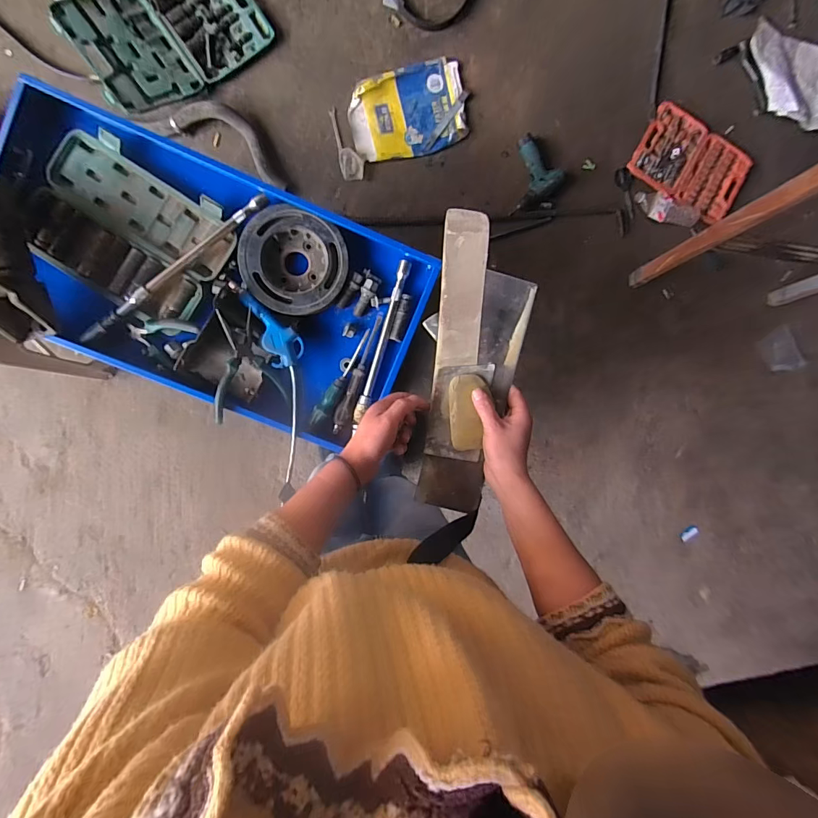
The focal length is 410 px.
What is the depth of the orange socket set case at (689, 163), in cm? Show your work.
Edges: (644, 133), (738, 194)
Real size ≈ 33.1 cm
Apparent size = sqrt((738 - 644)^2 + (194 - 133)^2) = 112 px
Distance from the camera = focal length * real size / apparent size = 410 * 33.1 / 112 = 121.2 cm
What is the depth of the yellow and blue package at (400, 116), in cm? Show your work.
Edges: (348, 123), (466, 98)
Real size ≈ 37.3 cm
Apparent size = sqrt((466 - 348)^2 + (123 - 98)^2) = 121 px
Distance from the camera = focal length * real size / apparent size = 410 * 37.3 / 121 = 126.4 cm
